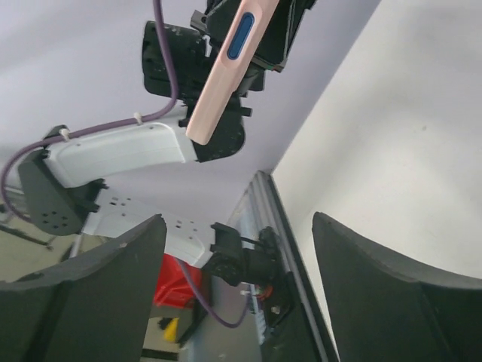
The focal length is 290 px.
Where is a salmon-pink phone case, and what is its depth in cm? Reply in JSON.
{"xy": [253, 15], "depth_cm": 18.1}
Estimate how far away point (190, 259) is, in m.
0.470
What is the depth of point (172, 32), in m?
0.278
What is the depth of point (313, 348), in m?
0.407
